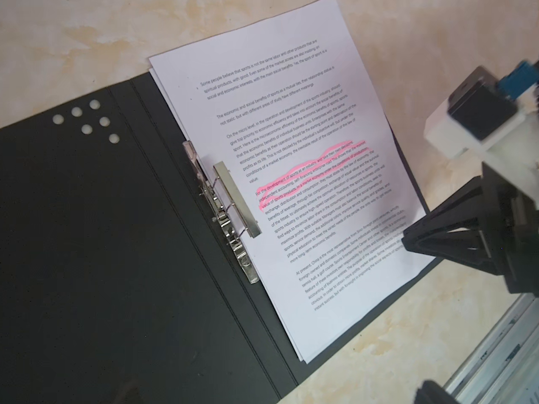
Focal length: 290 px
To slide the pink highlight at pixel [311, 166] until it touches the metal spine clip at pixel [207, 187], which way, right or left, must the pink highlight at pixel [311, 166] be pushed as seen in the image?
Options: left | right
Answer:
left
Would shifting the metal spine clip at pixel [207, 187] to the left, in the camera's view, reduce its clearance from the pink highlight at pixel [311, 166]?
Options: no | yes
Answer:
no
